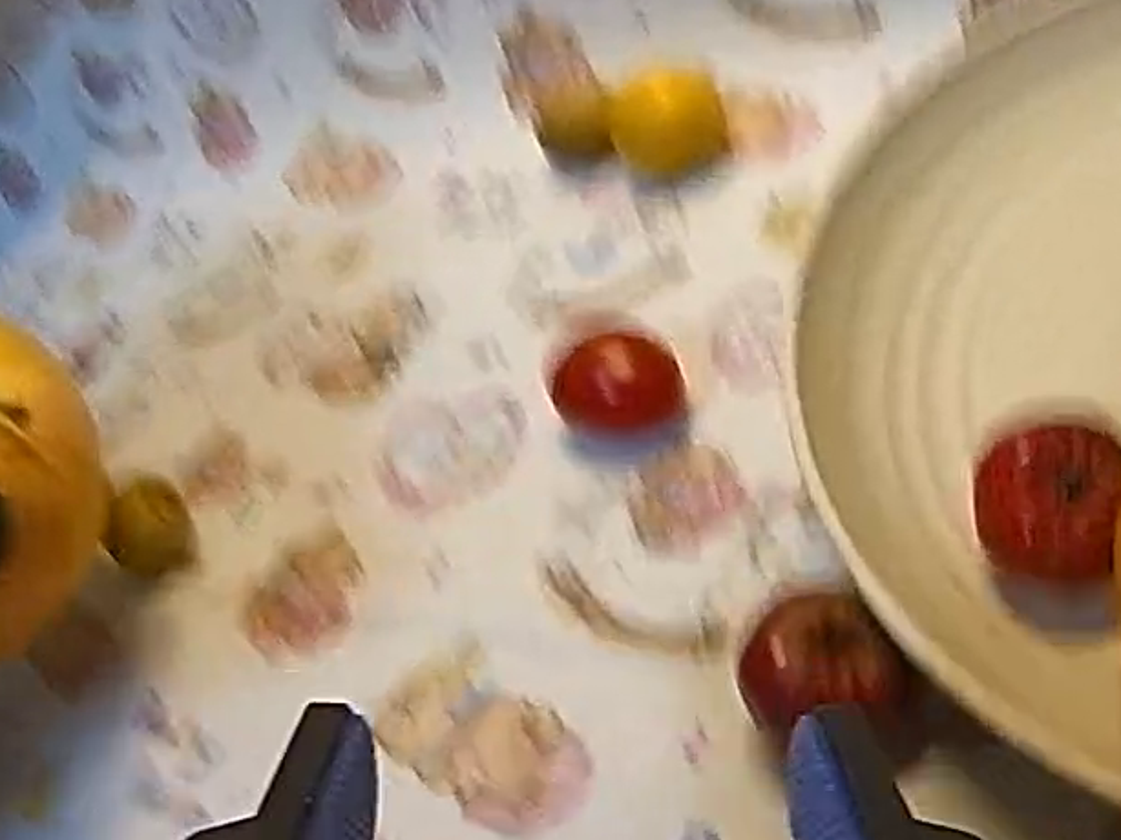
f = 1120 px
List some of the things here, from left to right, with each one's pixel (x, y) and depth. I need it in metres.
- yellow cherry tomato: [150, 528]; 0.249 m
- yellow cherry tomato: [572, 117]; 0.276 m
- red cherry tomato: [618, 380]; 0.212 m
- yellow cherry tomato: [670, 123]; 0.257 m
- red fruit: [809, 651]; 0.154 m

